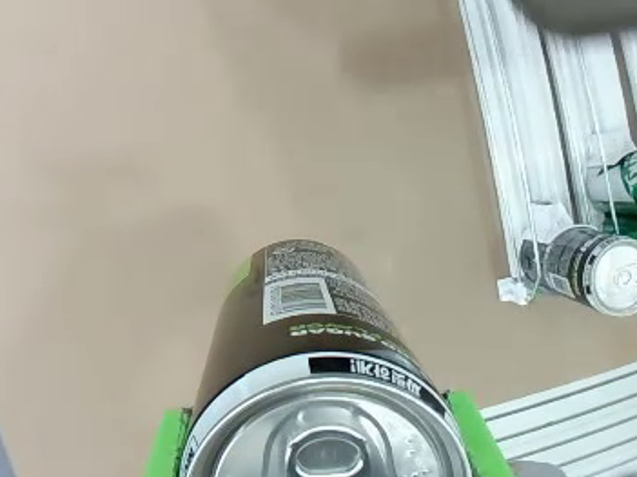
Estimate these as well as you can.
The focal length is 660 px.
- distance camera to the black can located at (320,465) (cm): 11
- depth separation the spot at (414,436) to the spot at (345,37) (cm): 42
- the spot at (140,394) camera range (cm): 55
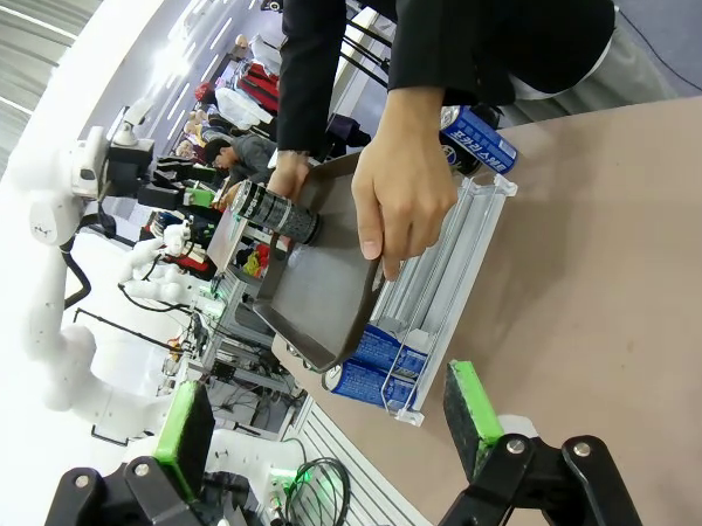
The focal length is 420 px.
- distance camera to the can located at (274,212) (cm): 65
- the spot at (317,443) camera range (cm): 103
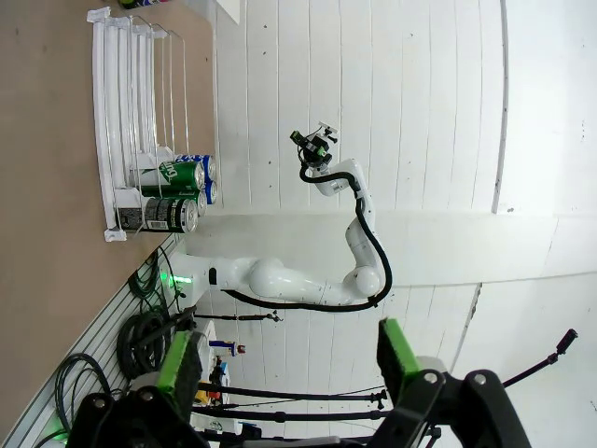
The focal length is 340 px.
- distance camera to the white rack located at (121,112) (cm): 52
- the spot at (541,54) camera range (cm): 178
